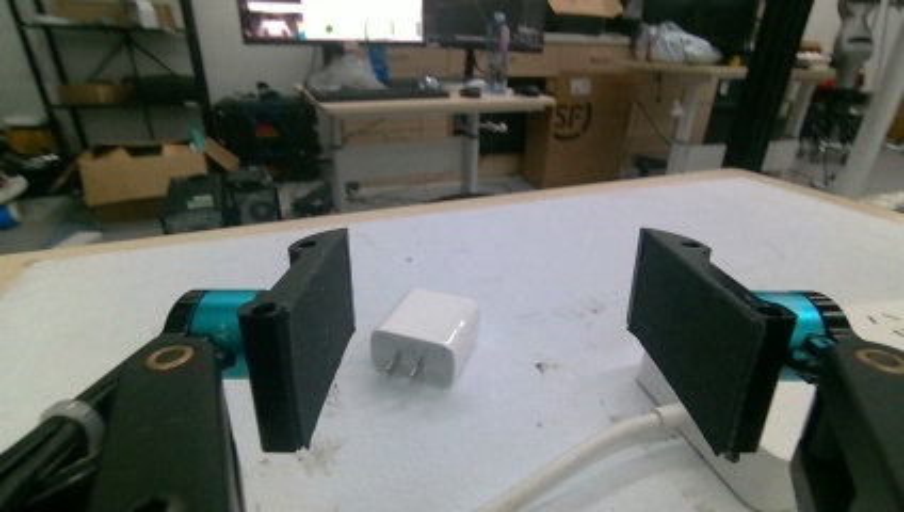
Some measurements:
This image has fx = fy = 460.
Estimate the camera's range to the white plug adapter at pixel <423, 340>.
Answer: 235 millimeters.
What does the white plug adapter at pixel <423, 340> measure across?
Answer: 52 millimeters.
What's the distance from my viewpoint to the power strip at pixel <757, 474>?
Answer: 180 millimeters.
